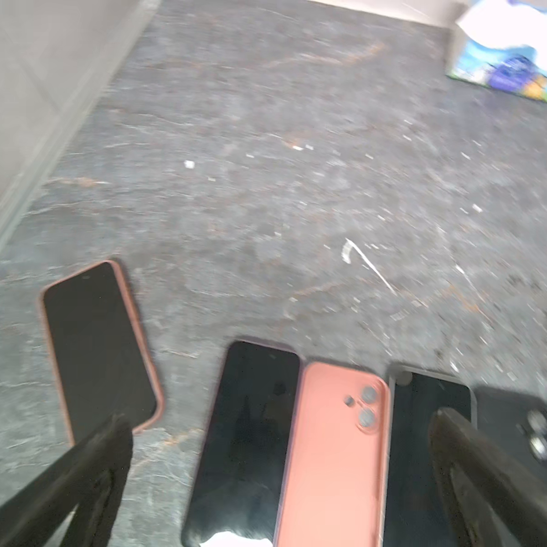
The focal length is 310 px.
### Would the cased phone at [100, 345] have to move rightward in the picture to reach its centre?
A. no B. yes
B

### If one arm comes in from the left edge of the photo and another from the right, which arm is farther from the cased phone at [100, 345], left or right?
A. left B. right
B

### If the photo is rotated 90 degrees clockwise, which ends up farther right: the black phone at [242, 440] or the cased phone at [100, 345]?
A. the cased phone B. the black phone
A

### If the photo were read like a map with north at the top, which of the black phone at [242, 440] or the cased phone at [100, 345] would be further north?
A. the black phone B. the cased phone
B

